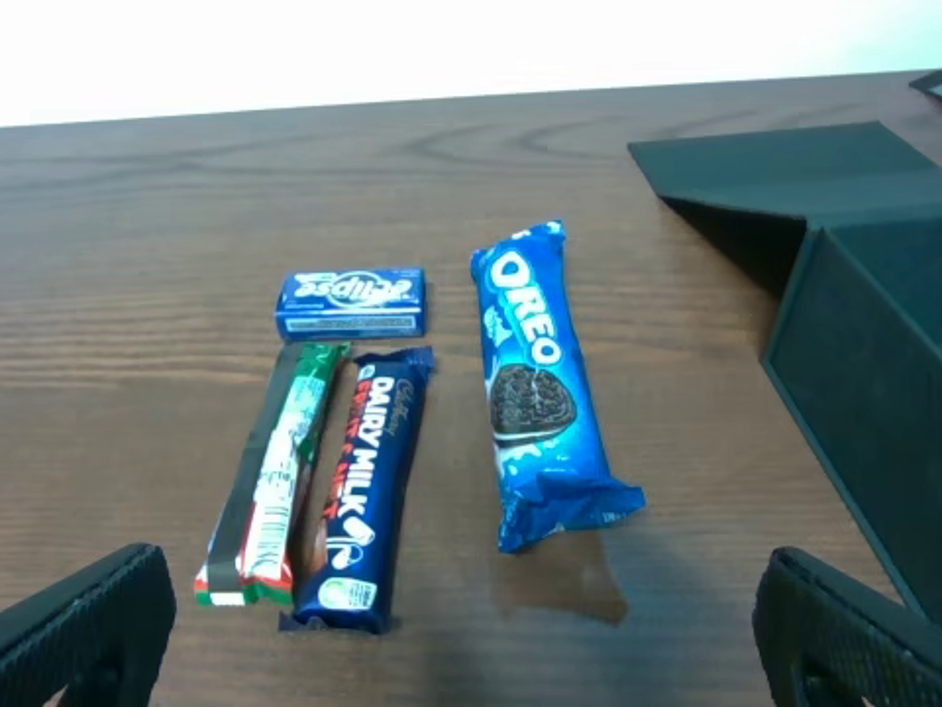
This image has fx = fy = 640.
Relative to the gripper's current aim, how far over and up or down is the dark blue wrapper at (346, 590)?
0.039 meters left and 0.101 meters down
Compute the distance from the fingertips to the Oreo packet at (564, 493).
approximately 0.141 meters
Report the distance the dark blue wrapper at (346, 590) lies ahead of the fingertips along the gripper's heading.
approximately 0.094 meters
